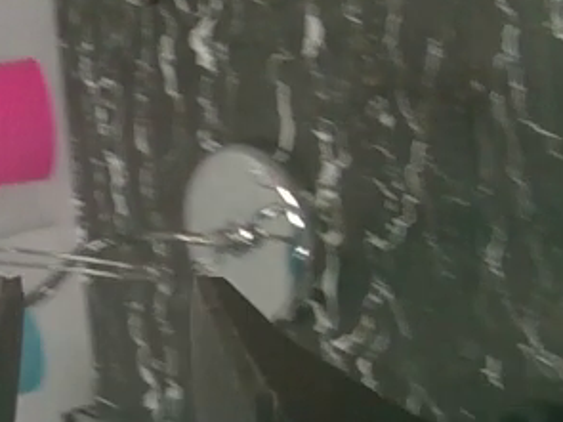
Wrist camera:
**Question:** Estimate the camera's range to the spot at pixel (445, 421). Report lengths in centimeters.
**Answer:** Looks like 54.8 centimeters.

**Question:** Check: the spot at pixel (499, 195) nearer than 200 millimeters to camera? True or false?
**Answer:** false

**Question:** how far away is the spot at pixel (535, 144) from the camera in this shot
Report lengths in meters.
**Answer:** I'd say 0.475 meters.

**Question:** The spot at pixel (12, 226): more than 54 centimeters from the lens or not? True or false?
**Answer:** true

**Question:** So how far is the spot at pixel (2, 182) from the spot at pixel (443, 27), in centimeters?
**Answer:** approx 28.2 centimeters

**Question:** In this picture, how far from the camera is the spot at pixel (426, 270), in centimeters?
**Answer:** Its depth is about 54.2 centimeters.

